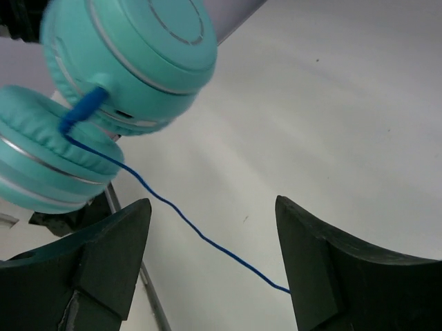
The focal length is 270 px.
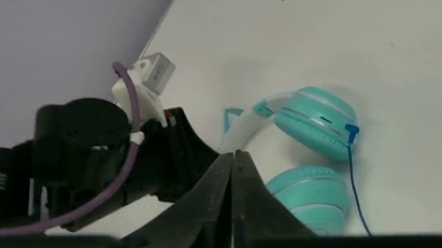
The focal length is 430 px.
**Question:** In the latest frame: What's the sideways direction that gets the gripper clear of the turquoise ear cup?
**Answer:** Left.

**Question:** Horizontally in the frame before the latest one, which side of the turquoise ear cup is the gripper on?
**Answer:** Right.

